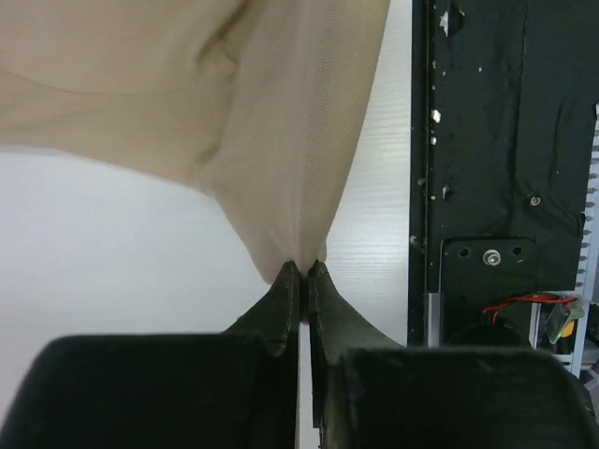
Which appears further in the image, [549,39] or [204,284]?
[204,284]

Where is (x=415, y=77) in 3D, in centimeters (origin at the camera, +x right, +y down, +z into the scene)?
(8.3, -11.1, 27.2)

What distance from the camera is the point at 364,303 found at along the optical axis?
324 millimetres

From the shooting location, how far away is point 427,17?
26.0cm

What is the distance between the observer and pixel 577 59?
25.1 cm

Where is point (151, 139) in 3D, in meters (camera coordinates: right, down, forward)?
(-0.124, -0.069, 0.294)

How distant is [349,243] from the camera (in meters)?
0.310

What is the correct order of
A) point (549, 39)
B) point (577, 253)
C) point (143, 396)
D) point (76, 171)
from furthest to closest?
point (76, 171) → point (577, 253) → point (549, 39) → point (143, 396)

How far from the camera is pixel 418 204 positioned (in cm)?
30.3

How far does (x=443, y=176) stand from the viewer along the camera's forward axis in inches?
11.24

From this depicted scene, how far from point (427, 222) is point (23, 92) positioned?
1.157 feet

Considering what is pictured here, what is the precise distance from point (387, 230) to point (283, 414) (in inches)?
10.00

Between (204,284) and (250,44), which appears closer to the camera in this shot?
(250,44)

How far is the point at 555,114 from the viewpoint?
0.261 metres

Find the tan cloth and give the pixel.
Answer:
[281, 141]

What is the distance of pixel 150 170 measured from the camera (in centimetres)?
30.7

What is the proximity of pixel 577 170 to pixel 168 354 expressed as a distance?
1.061 ft

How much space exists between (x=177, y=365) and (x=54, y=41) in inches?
14.04
